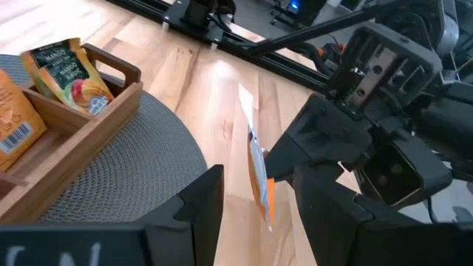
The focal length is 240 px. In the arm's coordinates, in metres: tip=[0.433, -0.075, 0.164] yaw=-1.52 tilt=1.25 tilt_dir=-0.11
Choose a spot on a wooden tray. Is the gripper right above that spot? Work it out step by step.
Wooden tray: at (45, 171)
Spot straight below the gripper: below the image
Offset right in the image ≈ -0.121 m
Offset up in the image ≈ 0.047 m
Image right, in the arm's axes = (cos(yaw), sin(yaw)) = (cos(-1.52), sin(-1.52)) = (0.051, -0.999)
Image up, in the arm's axes = (-sin(yaw), cos(yaw)) = (0.999, 0.051)
Move = offset right × image right + offset up × image up = -0.121 × (0.051, -0.999) + 0.047 × (0.999, 0.051) = (0.041, 0.123) m
Target = tip + move = (0.433, -0.075) + (0.041, 0.123) = (0.474, 0.048) m
Distance to move = √(0.041² + 0.123²) = 0.130 m
Lined up (within 0.02 m)? 0.130 ≥ 0.02, so no
